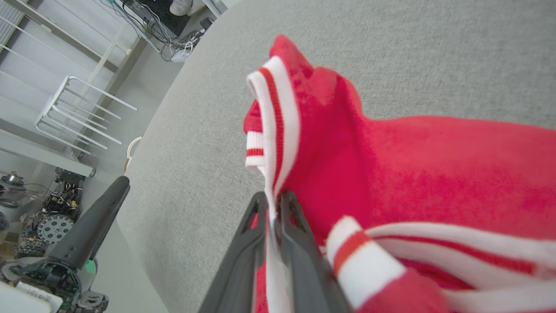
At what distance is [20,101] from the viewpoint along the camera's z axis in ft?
6.103

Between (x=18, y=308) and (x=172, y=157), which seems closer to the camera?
(x=18, y=308)

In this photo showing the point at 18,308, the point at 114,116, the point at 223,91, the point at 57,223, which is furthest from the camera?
the point at 114,116

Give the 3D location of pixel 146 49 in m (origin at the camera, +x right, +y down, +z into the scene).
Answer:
(-1.301, -1.051, 2.339)

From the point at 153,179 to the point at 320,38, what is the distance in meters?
0.288

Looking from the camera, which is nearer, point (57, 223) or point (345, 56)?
point (345, 56)

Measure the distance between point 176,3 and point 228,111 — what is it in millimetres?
1695

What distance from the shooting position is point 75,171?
1.968m

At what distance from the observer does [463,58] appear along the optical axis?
0.148 meters

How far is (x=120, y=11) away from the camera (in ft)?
5.101

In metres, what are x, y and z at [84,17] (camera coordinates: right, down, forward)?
(-1.614, -1.163, 1.935)

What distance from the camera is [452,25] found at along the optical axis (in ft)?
0.543

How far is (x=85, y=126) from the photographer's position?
2000 millimetres

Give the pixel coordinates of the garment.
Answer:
[439, 176]

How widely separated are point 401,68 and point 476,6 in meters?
0.062

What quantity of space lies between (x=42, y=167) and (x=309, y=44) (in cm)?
287.5

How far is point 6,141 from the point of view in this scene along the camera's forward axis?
163.5cm

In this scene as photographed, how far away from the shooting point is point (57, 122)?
1.889m
